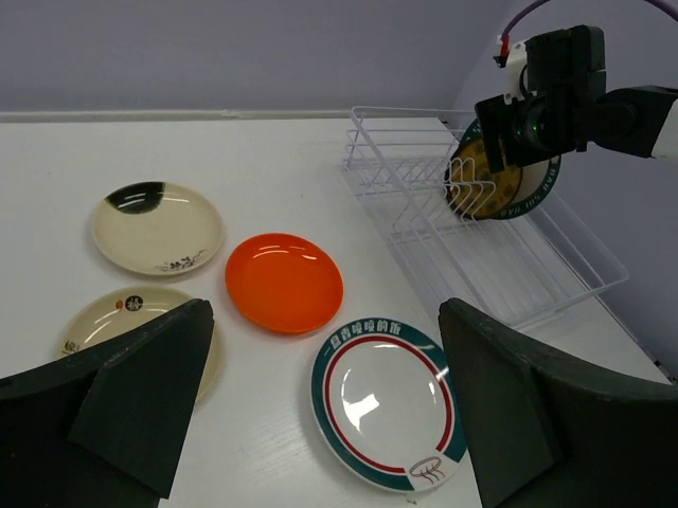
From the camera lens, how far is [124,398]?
0.092m

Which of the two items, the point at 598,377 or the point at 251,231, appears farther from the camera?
the point at 251,231

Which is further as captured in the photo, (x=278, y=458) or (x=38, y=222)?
(x=38, y=222)

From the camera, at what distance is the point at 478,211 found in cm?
73.2

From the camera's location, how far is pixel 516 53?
498 millimetres

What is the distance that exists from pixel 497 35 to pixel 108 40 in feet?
2.451

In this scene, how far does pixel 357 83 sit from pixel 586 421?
857 mm

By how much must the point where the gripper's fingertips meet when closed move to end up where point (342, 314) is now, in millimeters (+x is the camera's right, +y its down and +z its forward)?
(7, 54, 383)

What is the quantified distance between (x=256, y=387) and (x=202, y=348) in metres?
0.316

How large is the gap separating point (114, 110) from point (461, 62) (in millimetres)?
709

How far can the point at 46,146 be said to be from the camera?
0.537 m

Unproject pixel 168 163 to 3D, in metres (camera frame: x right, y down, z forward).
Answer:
(-0.248, -0.139, 0.592)

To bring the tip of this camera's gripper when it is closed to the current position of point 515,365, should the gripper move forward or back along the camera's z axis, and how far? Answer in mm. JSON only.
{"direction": "back", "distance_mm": 63}

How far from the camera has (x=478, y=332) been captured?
0.110m

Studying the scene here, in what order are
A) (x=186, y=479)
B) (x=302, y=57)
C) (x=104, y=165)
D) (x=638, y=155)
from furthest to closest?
1. (x=302, y=57)
2. (x=104, y=165)
3. (x=638, y=155)
4. (x=186, y=479)

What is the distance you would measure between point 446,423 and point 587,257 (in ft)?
1.720

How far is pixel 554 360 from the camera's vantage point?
0.087 m

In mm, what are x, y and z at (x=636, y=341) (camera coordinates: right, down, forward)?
(510, 141, 710)

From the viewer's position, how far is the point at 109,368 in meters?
0.086

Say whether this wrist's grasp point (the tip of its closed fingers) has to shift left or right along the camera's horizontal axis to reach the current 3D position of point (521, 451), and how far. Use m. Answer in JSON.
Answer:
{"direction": "right", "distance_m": 0.043}

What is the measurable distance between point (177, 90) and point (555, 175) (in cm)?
62.2

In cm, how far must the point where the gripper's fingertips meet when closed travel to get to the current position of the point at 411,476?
35.1

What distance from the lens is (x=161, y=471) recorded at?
0.109m

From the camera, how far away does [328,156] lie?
735 mm

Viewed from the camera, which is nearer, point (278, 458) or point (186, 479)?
point (186, 479)

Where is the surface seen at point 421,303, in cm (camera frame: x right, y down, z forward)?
(11.3, 6.2, 59.2)

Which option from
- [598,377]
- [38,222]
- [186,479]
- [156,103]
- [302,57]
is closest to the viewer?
[598,377]
